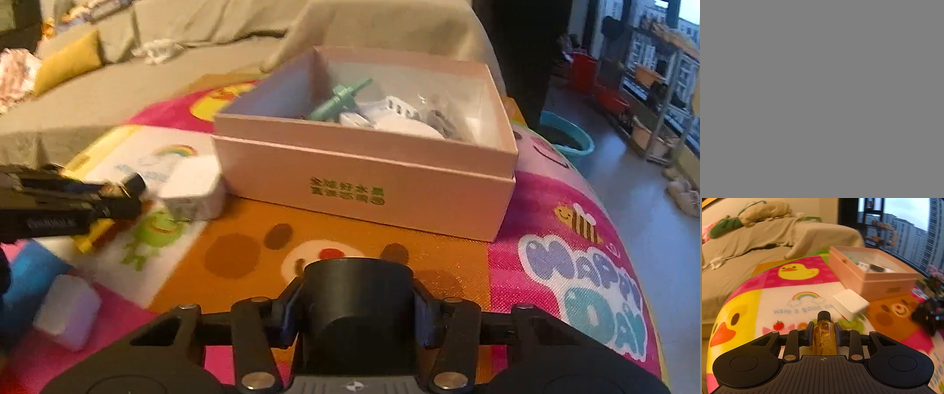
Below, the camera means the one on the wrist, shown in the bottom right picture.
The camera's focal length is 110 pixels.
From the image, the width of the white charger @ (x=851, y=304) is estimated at 0.056 m.
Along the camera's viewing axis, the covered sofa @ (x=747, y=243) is 0.757 m out.
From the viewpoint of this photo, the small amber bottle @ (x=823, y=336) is 0.124 m away.
